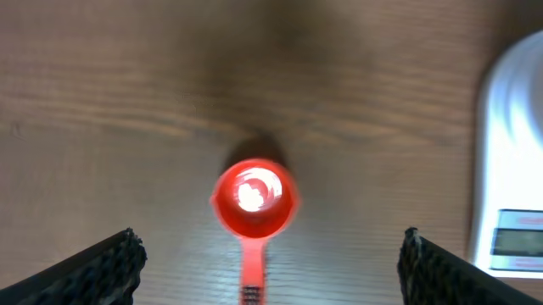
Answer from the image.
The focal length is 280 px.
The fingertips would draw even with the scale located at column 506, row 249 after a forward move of 11 cm.
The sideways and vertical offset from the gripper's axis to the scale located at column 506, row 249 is 20 cm to the right and 11 cm down.
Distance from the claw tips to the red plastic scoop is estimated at 14 cm.
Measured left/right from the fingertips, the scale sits 20 cm to the right.
